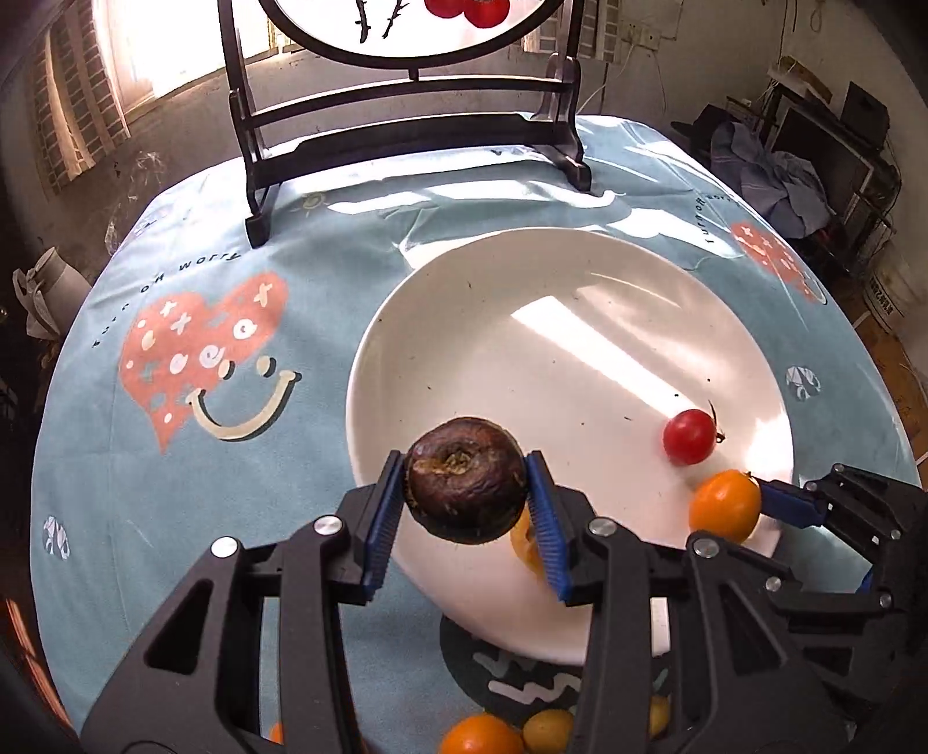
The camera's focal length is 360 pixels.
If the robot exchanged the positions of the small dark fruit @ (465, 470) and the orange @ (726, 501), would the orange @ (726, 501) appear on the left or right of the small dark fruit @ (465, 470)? left
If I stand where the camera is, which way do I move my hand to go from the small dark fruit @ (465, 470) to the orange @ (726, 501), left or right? right
